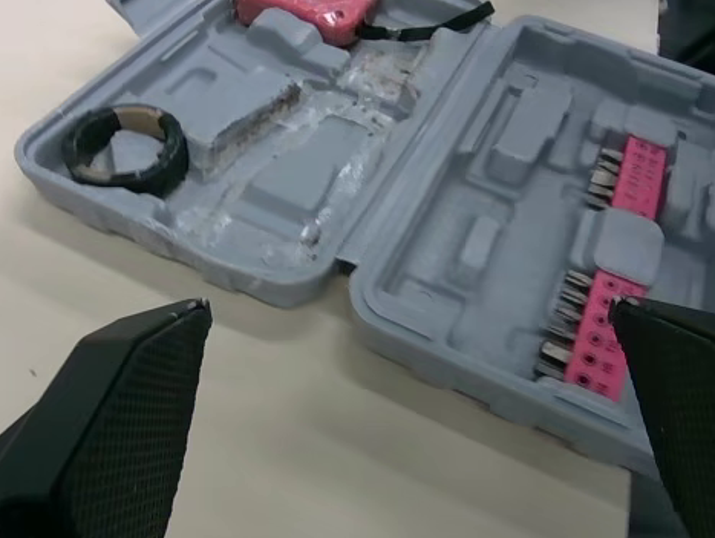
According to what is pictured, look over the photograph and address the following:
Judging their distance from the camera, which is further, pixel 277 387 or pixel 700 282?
pixel 700 282

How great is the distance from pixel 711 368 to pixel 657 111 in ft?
0.766

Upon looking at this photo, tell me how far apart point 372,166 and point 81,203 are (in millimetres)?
101

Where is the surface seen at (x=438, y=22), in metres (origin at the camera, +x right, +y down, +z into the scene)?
(0.040, -0.121, 0.292)

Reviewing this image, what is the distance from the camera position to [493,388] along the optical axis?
16.4 centimetres

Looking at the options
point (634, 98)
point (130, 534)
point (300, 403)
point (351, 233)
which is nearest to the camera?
point (130, 534)

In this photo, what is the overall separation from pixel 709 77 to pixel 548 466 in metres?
0.195

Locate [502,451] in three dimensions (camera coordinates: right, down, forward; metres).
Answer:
(0.041, 0.051, 0.168)

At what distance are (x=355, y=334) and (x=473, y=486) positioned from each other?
56 millimetres

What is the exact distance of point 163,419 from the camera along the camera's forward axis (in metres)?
0.082

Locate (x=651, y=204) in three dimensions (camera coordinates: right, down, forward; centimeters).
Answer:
(10.7, -2.3, 21.4)

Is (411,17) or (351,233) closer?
(351,233)

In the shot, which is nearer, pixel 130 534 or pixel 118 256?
pixel 130 534

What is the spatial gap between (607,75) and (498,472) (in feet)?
0.640

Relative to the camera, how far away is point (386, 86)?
0.841ft

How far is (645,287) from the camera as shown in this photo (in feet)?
0.621

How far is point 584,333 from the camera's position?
0.587 ft

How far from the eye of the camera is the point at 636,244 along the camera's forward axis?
0.199 m

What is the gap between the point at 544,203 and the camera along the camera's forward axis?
0.219m

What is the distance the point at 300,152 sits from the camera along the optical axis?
226mm

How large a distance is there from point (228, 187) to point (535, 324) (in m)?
0.113

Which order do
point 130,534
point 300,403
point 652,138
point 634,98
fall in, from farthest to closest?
point 634,98 > point 652,138 > point 300,403 > point 130,534

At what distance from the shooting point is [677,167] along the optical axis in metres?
0.230
